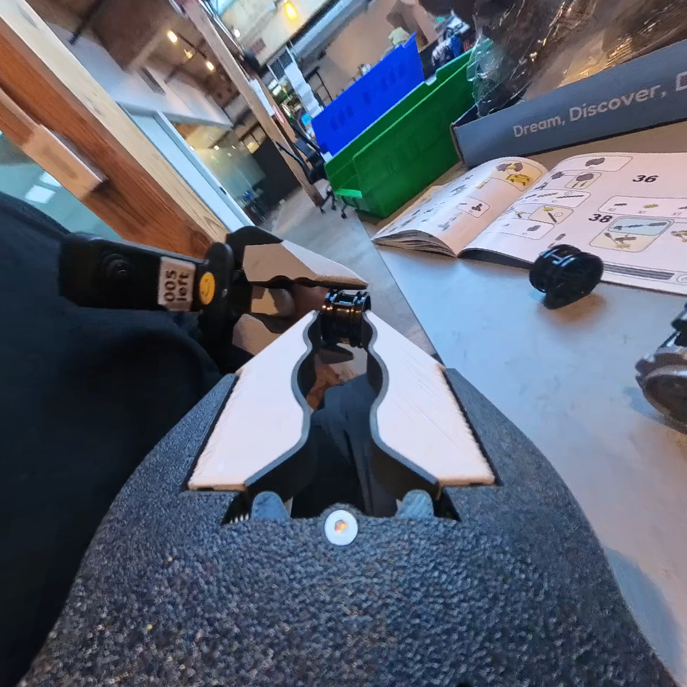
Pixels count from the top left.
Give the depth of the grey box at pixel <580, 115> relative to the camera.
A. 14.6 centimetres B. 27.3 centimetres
B. 27.3 centimetres
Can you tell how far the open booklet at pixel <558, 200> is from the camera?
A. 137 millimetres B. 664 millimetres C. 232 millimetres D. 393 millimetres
C. 232 millimetres
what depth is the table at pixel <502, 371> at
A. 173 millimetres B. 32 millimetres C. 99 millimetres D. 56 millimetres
A. 173 millimetres
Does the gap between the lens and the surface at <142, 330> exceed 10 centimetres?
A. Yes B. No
A. Yes
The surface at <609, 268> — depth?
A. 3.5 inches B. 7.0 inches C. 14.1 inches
B. 7.0 inches
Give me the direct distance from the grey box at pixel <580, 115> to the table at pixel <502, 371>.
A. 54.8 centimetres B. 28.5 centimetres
B. 28.5 centimetres
